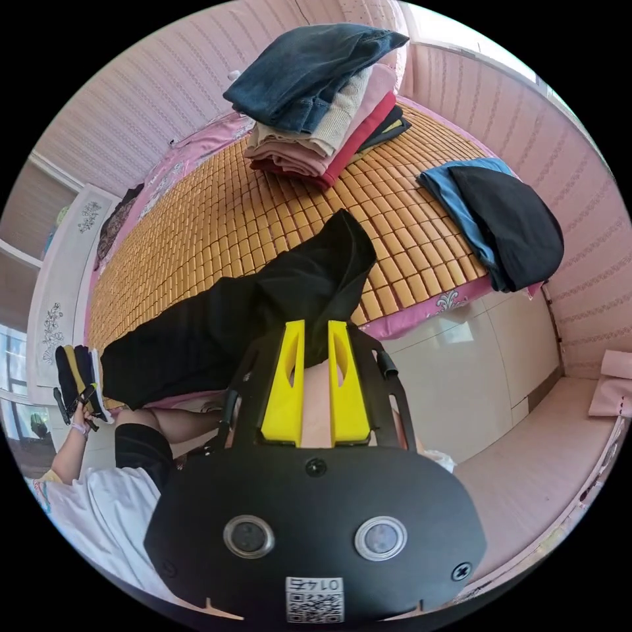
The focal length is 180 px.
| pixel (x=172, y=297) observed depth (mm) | 384 |
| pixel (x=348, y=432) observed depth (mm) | 58 |
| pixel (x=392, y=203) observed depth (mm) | 283 |
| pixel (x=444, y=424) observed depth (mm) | 640 |
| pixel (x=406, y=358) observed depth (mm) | 735 |
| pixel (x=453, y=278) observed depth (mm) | 238 |
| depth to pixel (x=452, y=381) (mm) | 667 |
